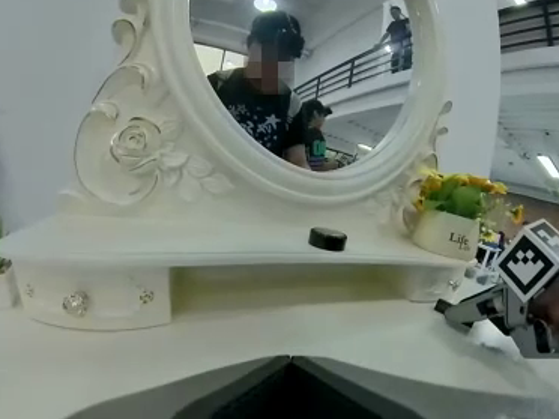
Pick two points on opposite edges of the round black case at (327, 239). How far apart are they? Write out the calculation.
Actual size: about 4.6 cm
Endpoints: (308, 236), (344, 243)
Apparent size = sqrt((344 - 308)^2 + (243 - 236)^2) = 37 px
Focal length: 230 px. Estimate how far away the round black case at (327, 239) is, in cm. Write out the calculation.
Depth = focal length * actual size / apparent size = 230 * 4.6 / 37 = 28.6 cm
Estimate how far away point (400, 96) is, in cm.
296.9
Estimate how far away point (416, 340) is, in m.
0.270
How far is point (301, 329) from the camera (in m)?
0.264
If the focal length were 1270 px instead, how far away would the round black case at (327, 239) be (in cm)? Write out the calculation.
Depth = focal length * actual size / apparent size = 1270 * 4.6 / 37 = 157.9 cm
